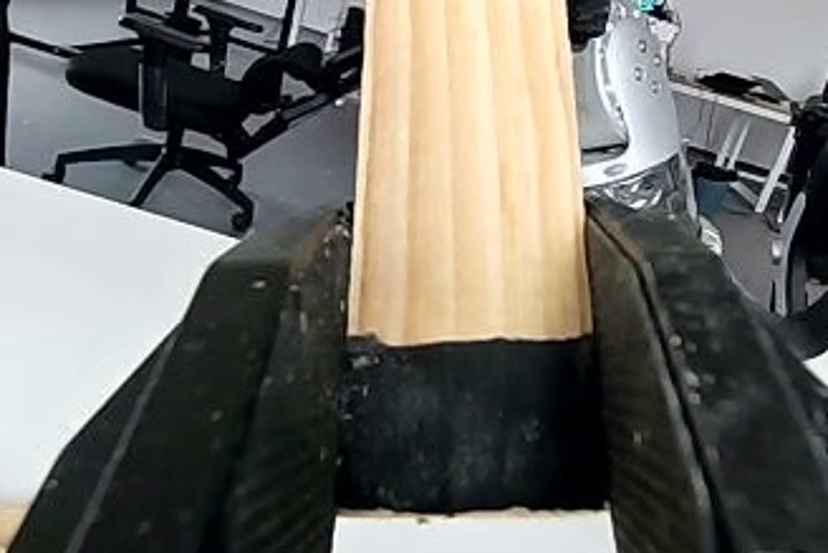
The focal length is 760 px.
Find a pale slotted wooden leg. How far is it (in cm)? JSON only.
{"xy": [468, 203], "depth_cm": 9.1}
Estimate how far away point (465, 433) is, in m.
0.083
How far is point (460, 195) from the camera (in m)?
0.092
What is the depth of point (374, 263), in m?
0.087
